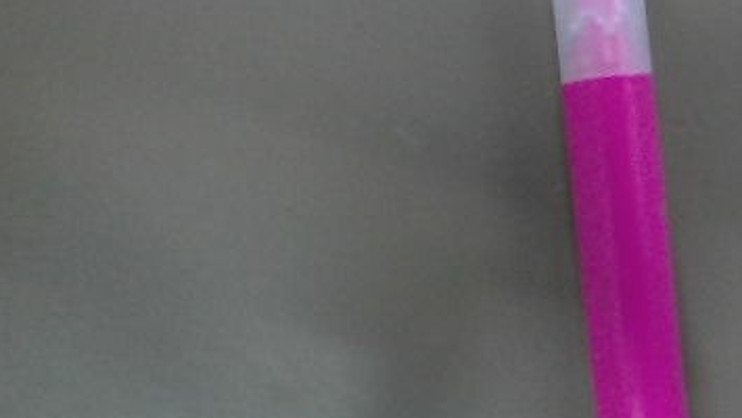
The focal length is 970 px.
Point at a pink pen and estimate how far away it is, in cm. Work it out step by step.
Position in the image: (613, 145)
Edges: (580, 262), (670, 252)
Apparent size = sqrt((670 - 580)^2 + (262 - 252)^2) = 91 px
Actual size ≈ 1.5 cm
Depth = focal length * actual size / apparent size = 970 * 1.5 / 91 = 16.0 cm
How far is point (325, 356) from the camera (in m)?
0.17
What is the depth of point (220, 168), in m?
0.17
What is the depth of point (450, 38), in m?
0.17
